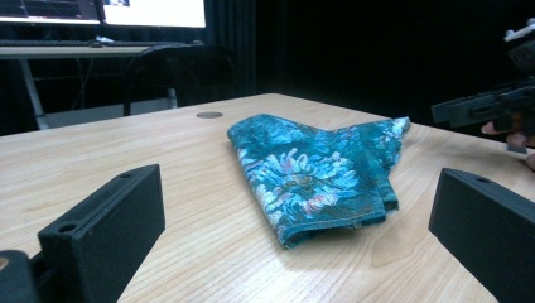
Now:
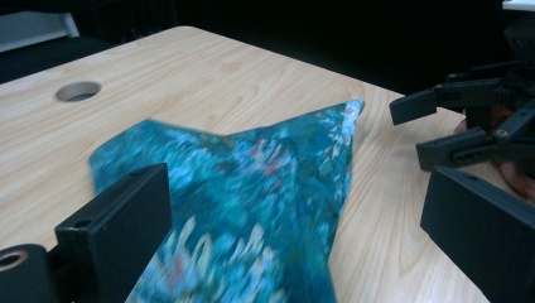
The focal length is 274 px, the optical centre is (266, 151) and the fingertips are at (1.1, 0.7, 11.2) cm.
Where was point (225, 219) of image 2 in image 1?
[315, 149]
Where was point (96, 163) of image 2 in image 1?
[234, 129]
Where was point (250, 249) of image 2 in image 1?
[332, 158]
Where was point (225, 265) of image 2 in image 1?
[317, 163]
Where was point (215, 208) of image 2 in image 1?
[309, 145]
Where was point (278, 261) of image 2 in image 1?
[350, 161]
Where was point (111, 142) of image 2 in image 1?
[243, 120]
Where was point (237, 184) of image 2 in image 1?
[322, 138]
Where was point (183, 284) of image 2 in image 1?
[291, 170]
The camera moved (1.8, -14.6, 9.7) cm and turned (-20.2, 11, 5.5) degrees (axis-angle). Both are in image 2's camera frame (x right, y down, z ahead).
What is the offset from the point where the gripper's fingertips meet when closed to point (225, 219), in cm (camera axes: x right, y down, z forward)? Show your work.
Same point in image 1: (315, 149)
Lens distortion: small
Without the rotation = (315, 149) rotated by (20.2, -11, -5.5) degrees = (258, 46)
Shift in y = 46 − 219 = -173 px
Pixels from centre = 46 − 151 = -105 px
Depth = (focal length × move down − pixels from centre × move ahead) ÷ shift = (274 × (-14.6) − (-105) × 9.7) ÷ (-173) = (-4000.4 − (-1018.5)) ÷ (-173) = -2981.9 ÷ (-173) = 17.2 cm
Right of the camera = (x − centre x) × depth ÷ focal length = (225 − 266) × 17.2 ÷ 274 = -2.6 cm
Down from the camera = (y − centre y) × depth ÷ focal length = (219 − 151) × 17.2 ÷ 274 = 4.3 cm
Offset = (right, down, depth) − fingertips = (-2.6, 4.3, 17.2) − (1.1, 0.7, 11.2) = (-3.7, 3.6, 6.0) cm
Between the fingers? no
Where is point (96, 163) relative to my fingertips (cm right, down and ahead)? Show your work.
Same point in image 1: (234, 129)
Lens distortion: small
Without the rotation = (234, 129) rotated by (20.2, -11, -5.5) degrees = (165, 27)
Shift in y = 27 − 163 = -136 px
Pixels from centre = 27 − 151 = -124 px
Depth = (focal length × move down − pixels from centre × move ahead) ÷ shift = (274 × (-14.6) − (-124) × 9.7) ÷ (-136) = (-4000.4 − (-1202.8)) ÷ (-136) = -2797.6 ÷ (-136) = 20.6 cm
Right of the camera = (x − centre x) × depth ÷ focal length = (96 − 266) × 20.6 ÷ 274 = -12.8 cm
Down from the camera = (y − centre y) × depth ÷ focal length = (163 − 151) × 20.6 ÷ 274 = 0.9 cm
Offset = (right, down, depth) − fingertips = (-12.8, 0.9, 20.6) − (1.1, 0.7, 11.2) = (-13.9, 0.2, 9.4) cm
Between the fingers? no
